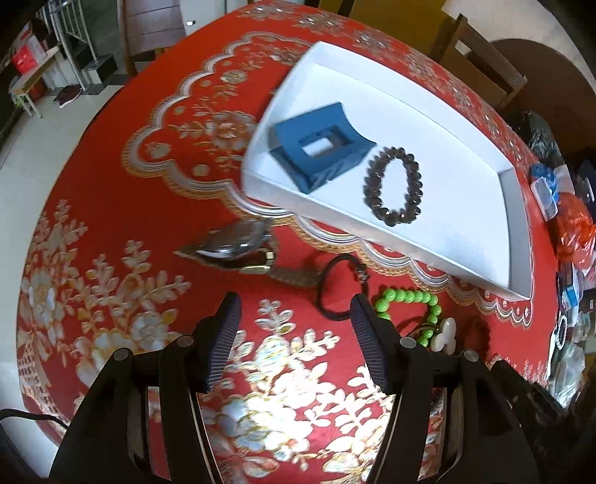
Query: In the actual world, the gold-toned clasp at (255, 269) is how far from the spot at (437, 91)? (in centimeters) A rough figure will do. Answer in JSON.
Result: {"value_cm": 41}
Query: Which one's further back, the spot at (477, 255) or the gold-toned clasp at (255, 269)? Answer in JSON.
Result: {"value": "spot at (477, 255)"}
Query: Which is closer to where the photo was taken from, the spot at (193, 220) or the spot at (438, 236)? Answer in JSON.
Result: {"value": "spot at (193, 220)"}
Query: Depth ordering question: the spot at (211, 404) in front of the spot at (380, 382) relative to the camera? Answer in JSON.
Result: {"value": false}
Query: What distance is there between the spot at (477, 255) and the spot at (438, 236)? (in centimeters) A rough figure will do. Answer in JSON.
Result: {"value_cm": 7}
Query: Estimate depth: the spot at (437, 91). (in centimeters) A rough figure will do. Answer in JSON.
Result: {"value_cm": 27}
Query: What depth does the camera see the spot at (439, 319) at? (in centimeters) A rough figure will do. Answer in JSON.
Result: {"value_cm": 16}
